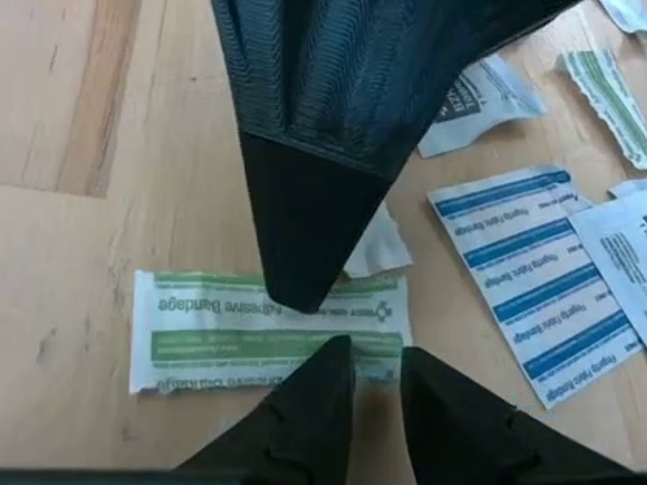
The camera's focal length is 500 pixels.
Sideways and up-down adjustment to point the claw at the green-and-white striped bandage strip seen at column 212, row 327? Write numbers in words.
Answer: Left three centimetres / up one centimetre.
